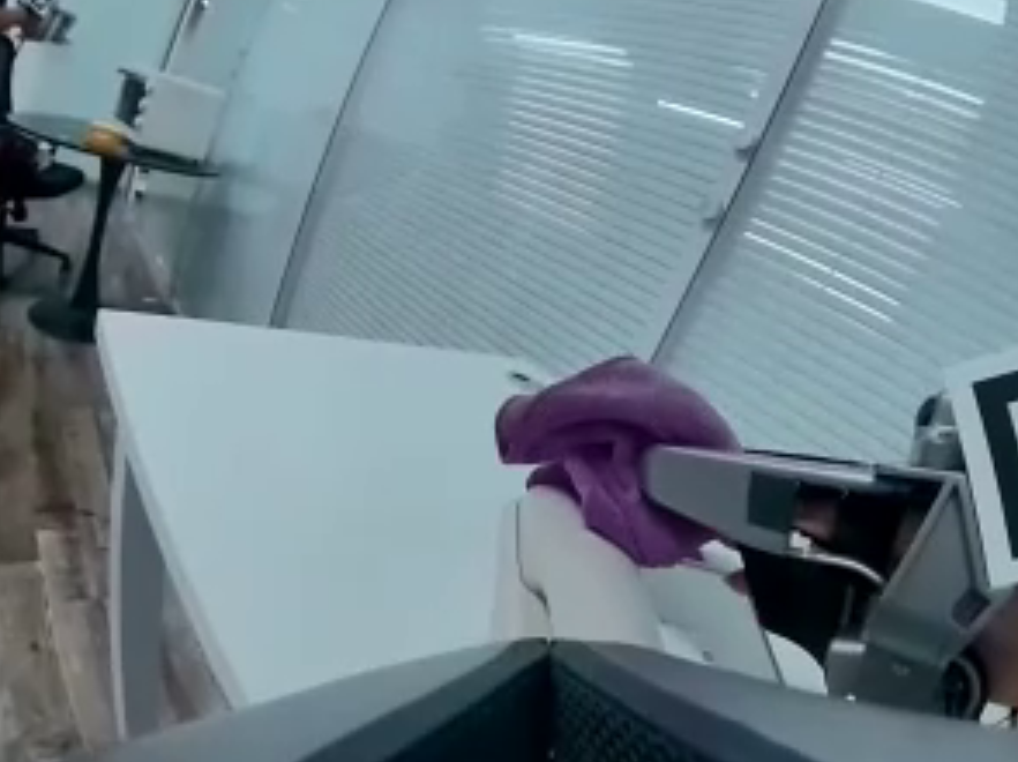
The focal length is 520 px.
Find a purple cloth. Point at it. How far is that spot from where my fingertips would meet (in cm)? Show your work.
Where the fingertips would meet: at (580, 625), depth ≈ 11.0 cm
Purple cloth: at (593, 427), depth ≈ 23.5 cm
Ahead = object depth - fingertip depth = 23.5 - 11.0 = 12.5 cm
Right of the fingertips ≈ 1.4 cm
Down from the fingertips ≈ -3.4 cm
Total distance = √(ahead² + right² + down²) = √(12.5² + 1.4² + (-3.4)²) = 13.0 cm
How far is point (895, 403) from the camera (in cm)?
57.2
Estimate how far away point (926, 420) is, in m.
0.180
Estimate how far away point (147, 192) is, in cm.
258.3
